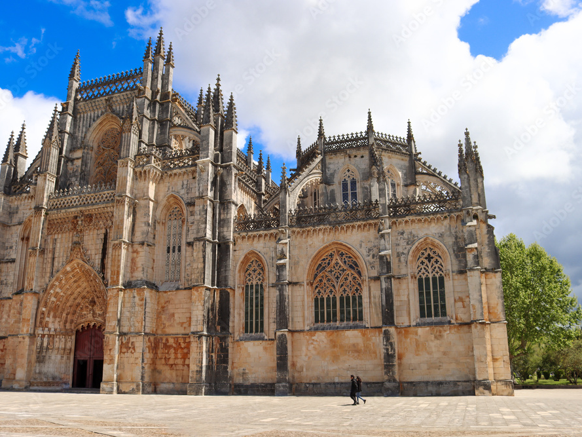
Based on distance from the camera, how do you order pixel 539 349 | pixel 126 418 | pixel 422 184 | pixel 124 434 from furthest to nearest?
pixel 539 349 → pixel 422 184 → pixel 126 418 → pixel 124 434

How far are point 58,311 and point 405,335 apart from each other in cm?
2089

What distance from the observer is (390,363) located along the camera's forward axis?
75.5ft

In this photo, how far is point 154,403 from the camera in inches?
720

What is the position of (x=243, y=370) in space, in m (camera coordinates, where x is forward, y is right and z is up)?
(25.91, -2.59, -8.23)

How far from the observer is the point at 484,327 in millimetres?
22394

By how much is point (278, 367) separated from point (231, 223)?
8.55m

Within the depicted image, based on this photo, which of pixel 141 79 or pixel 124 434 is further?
pixel 141 79

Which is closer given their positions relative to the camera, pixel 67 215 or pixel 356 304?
pixel 356 304

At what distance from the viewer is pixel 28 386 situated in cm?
2755

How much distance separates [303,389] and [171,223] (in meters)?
12.4

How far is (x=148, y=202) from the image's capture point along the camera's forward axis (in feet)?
93.3

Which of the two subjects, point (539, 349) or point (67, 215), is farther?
point (539, 349)

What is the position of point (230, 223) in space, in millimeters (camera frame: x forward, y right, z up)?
(27813, -3546, -304)

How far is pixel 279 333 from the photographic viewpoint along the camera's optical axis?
983 inches

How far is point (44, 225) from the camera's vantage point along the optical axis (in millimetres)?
30239

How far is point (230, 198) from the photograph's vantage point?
28.1 metres

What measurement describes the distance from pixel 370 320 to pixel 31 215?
76.8 feet

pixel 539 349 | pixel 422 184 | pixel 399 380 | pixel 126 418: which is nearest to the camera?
pixel 126 418

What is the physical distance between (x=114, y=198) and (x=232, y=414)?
19.0m

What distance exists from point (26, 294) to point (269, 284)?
1502 cm

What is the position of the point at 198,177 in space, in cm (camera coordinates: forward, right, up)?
(2800, -542, 238)

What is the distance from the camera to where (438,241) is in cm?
2437
